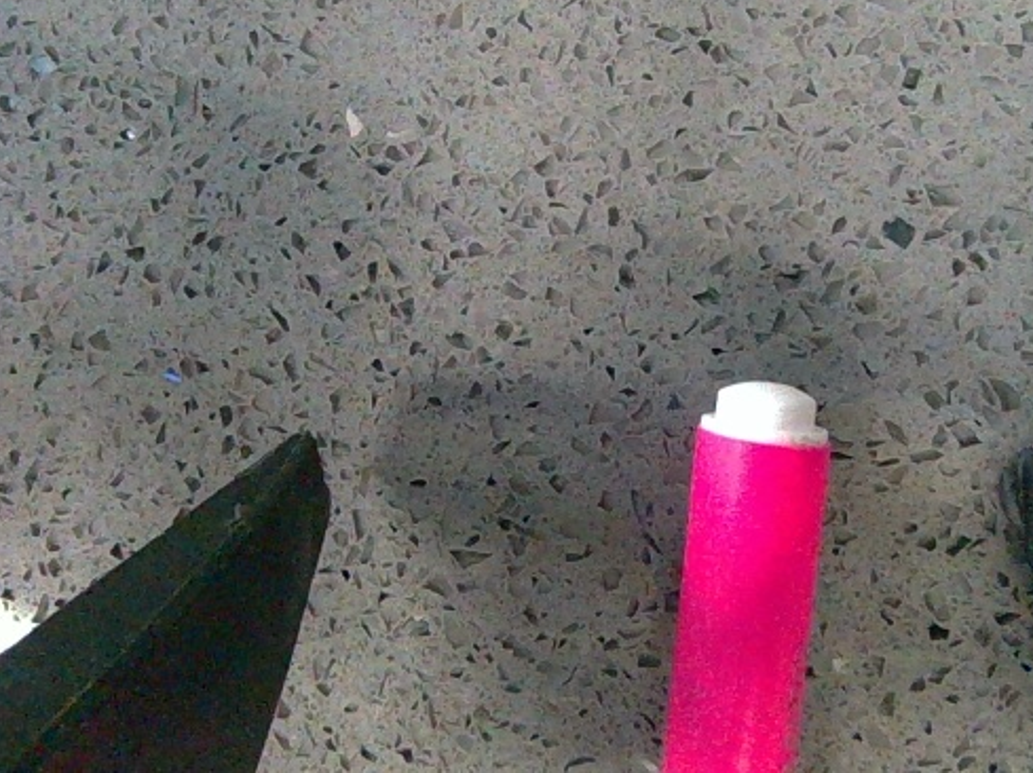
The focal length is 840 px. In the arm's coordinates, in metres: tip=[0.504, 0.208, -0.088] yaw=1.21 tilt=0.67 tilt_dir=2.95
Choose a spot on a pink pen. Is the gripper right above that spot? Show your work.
Pink pen: pixel (763, 450)
Spot straight below the gripper: (657, 459)
Offset right in the picture ≈ 0.013 m
Offset up in the picture ≈ 0.003 m
Picture right, in the arm's axes = (cos(yaw), sin(yaw)) = (cos(1.21), sin(1.21)) = (0.353, 0.936)
Picture up, in the arm's axes = (-sin(yaw), cos(yaw)) = (-0.936, 0.353)
Move = offset right × picture right + offset up × picture up = 0.013 × (0.353, 0.936) + 0.003 × (-0.936, 0.353) = (0.002, 0.013) m
New position = tip + move = (0.504, 0.208) + (0.002, 0.013) = (0.506, 0.221) m
Length of the move = √(0.002² + 0.013²) = 0.013 m
Lined up (within 0.02 m)? 0.013 < 0.02, so yes
